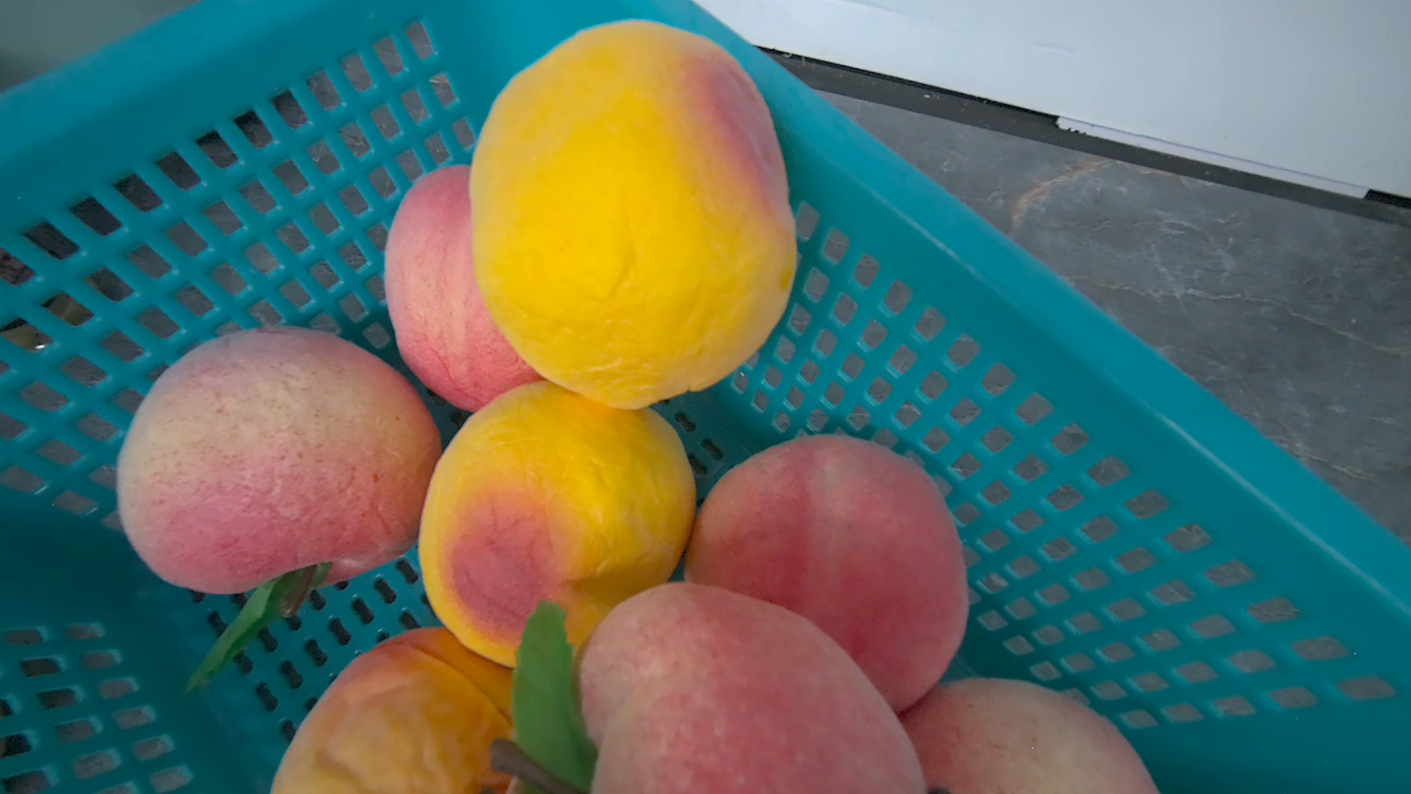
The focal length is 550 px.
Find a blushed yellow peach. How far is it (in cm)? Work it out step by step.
Position in the image: (554, 515)
Opposite edges: (427, 495), (676, 565)
Size in pixels = √((676 − 427)² + (565 − 495)²) = 259 px
Physical size ≈ 6.6 cm
Distance = focal length × physical size ÷ size in pixels = 550 × 6.6 ÷ 259 = 14.0 cm
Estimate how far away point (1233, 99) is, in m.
0.306
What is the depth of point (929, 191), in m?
0.132
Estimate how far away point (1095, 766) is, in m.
0.119
